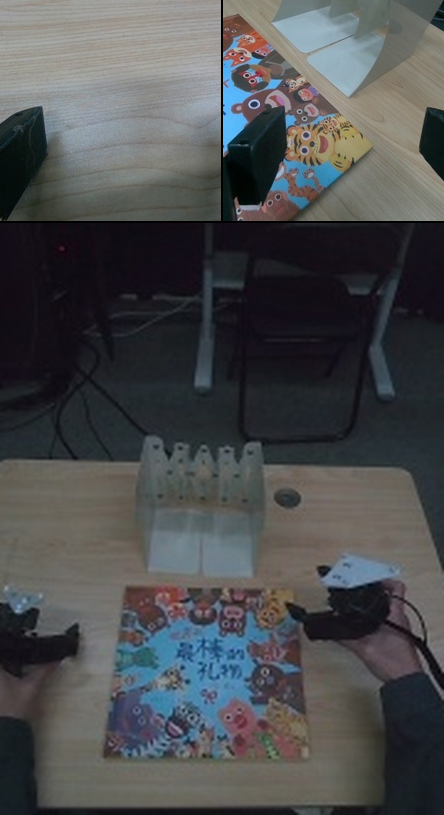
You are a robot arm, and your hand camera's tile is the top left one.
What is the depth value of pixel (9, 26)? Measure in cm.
About 13.8cm from the camera.
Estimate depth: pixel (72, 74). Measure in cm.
Depth: 11.9cm.
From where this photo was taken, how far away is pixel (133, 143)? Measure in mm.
I'd say 100mm.
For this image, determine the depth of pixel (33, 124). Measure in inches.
About 3.1in from the camera.
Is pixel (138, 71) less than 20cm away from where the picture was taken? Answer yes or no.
yes
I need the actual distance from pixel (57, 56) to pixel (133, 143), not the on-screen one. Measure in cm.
Estimated: 7.1cm.
